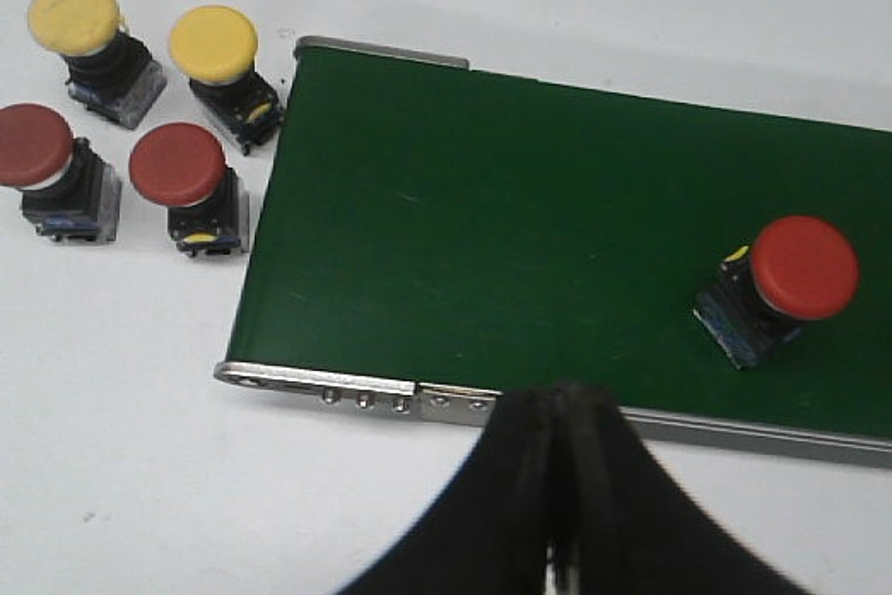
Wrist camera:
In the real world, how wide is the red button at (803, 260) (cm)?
To fit around the red button at (803, 260), the fingers should spread 3.8 centimetres.

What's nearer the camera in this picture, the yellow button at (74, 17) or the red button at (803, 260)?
Comparing the yellow button at (74, 17) and the red button at (803, 260), the smaller distance from the camera belongs to the red button.

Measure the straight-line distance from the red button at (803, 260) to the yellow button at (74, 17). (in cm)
The distance from the red button at (803, 260) to the yellow button at (74, 17) is 32.4 centimetres.

